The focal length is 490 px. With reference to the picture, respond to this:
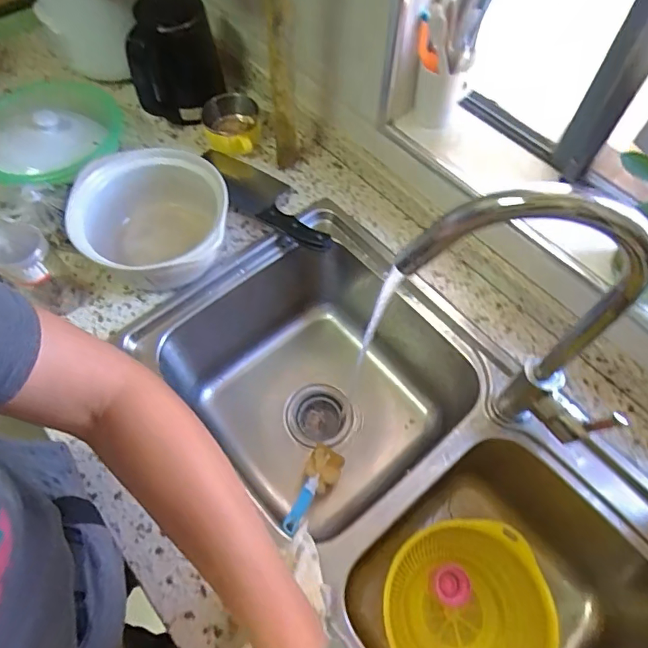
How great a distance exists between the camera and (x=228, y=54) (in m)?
0.911

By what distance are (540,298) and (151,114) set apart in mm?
696

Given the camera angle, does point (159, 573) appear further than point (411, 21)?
No

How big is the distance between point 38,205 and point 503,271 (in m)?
0.655

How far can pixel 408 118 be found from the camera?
698 millimetres

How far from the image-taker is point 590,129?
0.611m

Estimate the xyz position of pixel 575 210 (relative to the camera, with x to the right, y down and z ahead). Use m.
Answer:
(0.170, -0.076, 0.328)

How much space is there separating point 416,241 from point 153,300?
0.431m

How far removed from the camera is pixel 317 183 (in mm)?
797

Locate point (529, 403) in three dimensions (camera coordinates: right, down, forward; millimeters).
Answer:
(235, 90, 557)

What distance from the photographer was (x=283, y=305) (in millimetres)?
889

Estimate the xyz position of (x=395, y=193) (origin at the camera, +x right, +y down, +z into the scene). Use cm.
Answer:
(11.1, -20.3, 75.6)

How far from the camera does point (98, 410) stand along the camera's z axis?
329mm

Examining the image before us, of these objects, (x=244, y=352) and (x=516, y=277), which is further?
(x=244, y=352)

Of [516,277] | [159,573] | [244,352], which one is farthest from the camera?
[244,352]

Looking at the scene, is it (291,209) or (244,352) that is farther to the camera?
(244,352)

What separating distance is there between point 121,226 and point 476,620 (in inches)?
29.64

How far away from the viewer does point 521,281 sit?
67.0 centimetres

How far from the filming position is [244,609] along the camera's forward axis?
293 millimetres

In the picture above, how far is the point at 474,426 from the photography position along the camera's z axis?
0.605 metres

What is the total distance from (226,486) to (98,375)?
114 mm

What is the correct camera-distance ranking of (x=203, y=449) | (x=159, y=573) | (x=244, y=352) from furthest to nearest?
(x=244, y=352) > (x=159, y=573) > (x=203, y=449)

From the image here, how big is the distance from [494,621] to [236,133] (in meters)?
0.821
